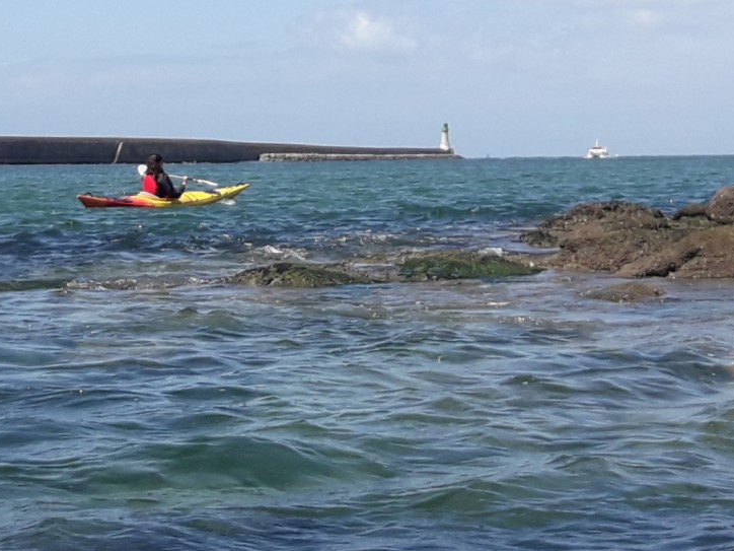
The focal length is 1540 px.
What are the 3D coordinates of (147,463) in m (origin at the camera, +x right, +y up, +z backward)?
(-1.06, -0.90, -7.41)

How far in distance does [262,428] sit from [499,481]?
169cm

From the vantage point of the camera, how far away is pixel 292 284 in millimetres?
16605

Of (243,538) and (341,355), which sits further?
(341,355)

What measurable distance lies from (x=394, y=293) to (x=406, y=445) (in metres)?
8.19

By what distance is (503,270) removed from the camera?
1850 centimetres

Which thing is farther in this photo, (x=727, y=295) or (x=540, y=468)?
(x=727, y=295)

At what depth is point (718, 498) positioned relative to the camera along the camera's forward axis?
6.78 m

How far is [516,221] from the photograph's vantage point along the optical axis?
32.1 meters

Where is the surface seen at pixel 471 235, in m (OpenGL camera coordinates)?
(1.81, 0.70, -26.99)

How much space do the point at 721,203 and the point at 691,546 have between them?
20500 mm

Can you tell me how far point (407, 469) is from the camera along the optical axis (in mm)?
7360

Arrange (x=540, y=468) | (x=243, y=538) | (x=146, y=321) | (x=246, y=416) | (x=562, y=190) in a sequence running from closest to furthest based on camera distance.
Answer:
(x=243, y=538)
(x=540, y=468)
(x=246, y=416)
(x=146, y=321)
(x=562, y=190)

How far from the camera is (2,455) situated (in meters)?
7.58

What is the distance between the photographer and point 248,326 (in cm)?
1313

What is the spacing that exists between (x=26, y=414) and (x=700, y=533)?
417 cm

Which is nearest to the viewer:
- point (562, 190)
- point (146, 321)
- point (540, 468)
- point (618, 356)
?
point (540, 468)

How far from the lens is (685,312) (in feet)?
46.7

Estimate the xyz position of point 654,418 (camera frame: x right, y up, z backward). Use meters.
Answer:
(1.59, -0.79, -8.77)

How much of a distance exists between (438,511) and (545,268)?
42.4 feet

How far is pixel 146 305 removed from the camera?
1468cm

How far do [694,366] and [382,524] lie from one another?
192 inches
